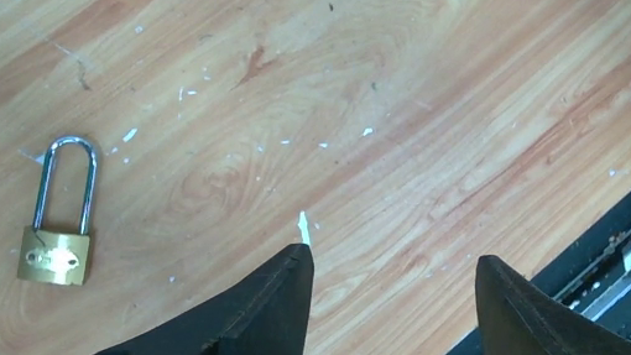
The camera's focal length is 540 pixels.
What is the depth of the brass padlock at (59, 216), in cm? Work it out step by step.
True size ≈ 7.3 cm
Endpoints: (51, 282), (71, 136)
Size in the image = √((71 − 51)² + (282 − 136)²) = 147 px
Depth = focal length × true size / size in the image = 540 × 7.3 / 147 = 26.8 cm
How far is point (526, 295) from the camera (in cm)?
10.7
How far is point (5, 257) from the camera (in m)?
0.265
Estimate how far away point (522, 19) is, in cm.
32.4
